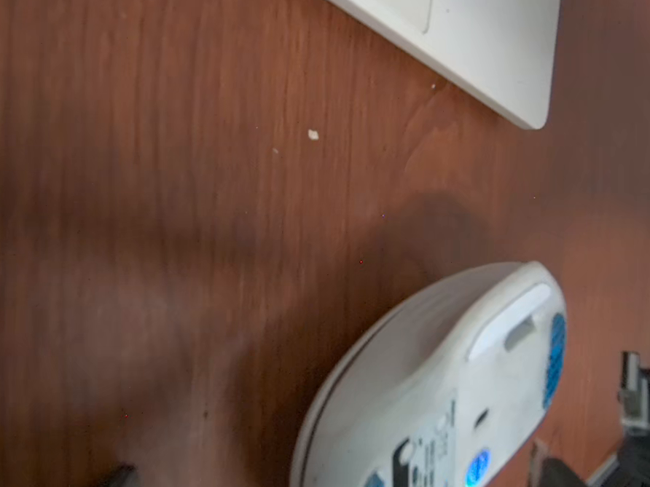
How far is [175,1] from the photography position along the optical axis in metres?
0.09

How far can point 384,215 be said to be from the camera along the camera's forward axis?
14.5 cm

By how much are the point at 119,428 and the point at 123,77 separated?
6.2 centimetres

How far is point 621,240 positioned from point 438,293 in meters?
0.24

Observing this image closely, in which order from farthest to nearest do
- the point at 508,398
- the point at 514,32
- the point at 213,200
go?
the point at 514,32 → the point at 508,398 → the point at 213,200

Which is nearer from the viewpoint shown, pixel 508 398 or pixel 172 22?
pixel 172 22

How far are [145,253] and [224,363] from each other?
31mm

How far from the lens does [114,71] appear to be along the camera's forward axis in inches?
3.46

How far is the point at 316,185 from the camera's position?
0.12m

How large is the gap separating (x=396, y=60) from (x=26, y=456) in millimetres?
122

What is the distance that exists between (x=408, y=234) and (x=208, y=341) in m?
0.07

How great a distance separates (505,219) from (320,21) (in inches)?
4.63

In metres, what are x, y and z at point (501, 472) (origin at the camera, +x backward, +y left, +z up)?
(-0.224, -0.079, -0.094)

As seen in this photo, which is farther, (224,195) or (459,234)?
(459,234)

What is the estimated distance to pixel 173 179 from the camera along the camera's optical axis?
9.8 cm

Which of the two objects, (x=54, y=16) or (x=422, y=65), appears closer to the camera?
(x=54, y=16)

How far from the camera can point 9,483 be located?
87 millimetres

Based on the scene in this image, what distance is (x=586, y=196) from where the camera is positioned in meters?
0.26

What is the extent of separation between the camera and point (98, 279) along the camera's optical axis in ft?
0.30

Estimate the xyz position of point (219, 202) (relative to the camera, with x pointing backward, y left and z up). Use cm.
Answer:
(-10.6, 2.2, 0.9)

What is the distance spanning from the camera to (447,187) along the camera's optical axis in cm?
16.6

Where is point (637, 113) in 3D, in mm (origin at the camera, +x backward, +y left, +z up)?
(-314, -210, 82)

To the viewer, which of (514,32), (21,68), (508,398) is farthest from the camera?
(514,32)
